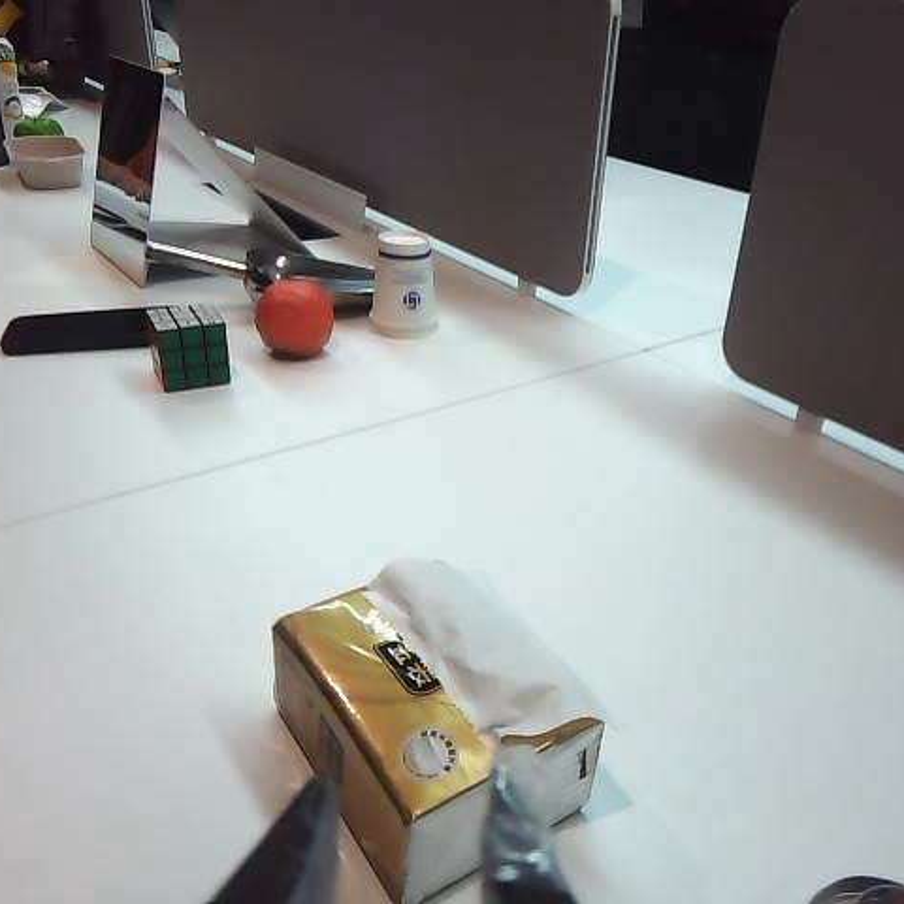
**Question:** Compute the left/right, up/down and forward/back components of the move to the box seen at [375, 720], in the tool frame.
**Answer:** left by 2 inches / down by 8 inches / forward by 7 inches

